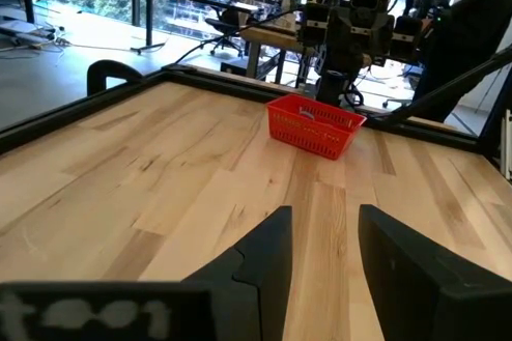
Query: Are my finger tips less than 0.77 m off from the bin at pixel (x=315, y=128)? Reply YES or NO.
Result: YES.
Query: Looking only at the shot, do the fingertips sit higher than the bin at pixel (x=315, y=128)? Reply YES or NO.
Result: NO.
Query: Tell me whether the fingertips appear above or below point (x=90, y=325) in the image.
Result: Above.
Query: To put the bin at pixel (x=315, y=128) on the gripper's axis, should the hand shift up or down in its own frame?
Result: Down.
